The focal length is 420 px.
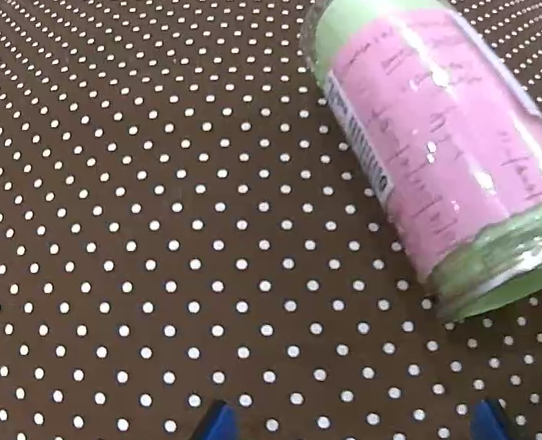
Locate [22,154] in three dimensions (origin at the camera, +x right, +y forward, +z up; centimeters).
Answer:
(-11.9, 17.6, 3.6)

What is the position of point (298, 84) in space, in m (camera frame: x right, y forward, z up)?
(0.011, 0.200, 0.066)

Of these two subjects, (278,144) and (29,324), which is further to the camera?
(278,144)

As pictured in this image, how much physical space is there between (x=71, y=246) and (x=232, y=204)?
0.218 ft

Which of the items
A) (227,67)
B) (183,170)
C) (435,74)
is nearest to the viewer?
(435,74)

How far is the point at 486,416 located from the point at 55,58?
0.261 m

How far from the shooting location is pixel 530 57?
238 millimetres

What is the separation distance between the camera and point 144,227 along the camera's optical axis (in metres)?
0.159

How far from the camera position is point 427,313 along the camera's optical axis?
14.7cm

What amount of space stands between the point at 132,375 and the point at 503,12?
336 millimetres

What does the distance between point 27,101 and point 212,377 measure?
0.173m

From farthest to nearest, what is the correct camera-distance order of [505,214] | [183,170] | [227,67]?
[227,67] → [183,170] → [505,214]

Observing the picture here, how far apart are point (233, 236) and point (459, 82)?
0.100m

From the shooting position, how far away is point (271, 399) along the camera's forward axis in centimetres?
13.0

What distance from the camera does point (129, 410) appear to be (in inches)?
4.95

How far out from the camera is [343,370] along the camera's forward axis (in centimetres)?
13.5

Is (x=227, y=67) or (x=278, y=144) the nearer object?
(x=278, y=144)

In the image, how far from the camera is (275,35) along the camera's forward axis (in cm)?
22.0

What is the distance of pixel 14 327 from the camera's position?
138mm

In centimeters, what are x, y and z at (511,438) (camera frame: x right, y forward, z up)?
(5.4, 7.5, -4.9)

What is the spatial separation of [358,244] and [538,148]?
0.076 m

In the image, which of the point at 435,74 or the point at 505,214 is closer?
the point at 505,214

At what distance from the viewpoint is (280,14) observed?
0.230m
